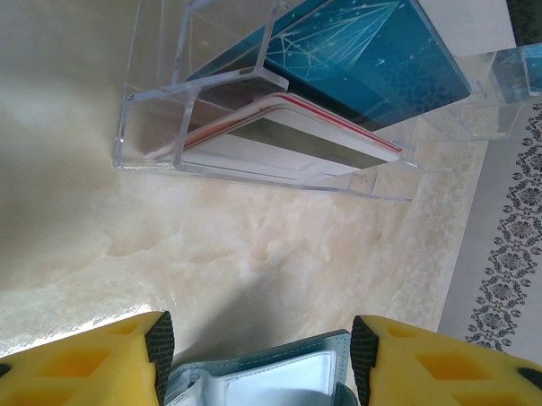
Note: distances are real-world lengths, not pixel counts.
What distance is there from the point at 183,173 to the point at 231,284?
6.4cm

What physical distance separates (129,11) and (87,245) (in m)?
0.072

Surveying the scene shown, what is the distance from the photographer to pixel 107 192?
0.109 meters

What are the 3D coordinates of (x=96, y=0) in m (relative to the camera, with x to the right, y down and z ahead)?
(-0.048, -0.055, 0.094)

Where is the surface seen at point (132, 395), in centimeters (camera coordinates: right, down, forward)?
(-2.7, 3.7, 6.6)

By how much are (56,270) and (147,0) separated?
86mm

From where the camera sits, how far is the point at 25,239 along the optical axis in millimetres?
95

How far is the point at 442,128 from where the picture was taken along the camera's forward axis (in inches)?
13.95

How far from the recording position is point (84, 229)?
10.7 cm

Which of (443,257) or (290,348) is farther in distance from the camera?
(443,257)

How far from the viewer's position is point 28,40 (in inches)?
3.32

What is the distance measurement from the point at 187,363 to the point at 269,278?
0.194 feet

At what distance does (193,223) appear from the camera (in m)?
0.140

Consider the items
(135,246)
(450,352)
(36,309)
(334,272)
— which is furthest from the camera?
(334,272)

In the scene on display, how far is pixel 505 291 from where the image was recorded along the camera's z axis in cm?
64.2

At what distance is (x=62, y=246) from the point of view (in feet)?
0.337

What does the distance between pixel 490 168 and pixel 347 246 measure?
517mm

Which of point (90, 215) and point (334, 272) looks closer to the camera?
point (90, 215)

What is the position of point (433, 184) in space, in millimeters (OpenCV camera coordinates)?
(178, -21, 390)

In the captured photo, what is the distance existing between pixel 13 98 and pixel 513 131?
0.723 m

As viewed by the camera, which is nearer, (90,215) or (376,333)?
(376,333)

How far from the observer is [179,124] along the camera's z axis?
0.405 ft

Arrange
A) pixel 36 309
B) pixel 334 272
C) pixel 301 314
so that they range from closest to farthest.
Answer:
pixel 36 309 → pixel 301 314 → pixel 334 272
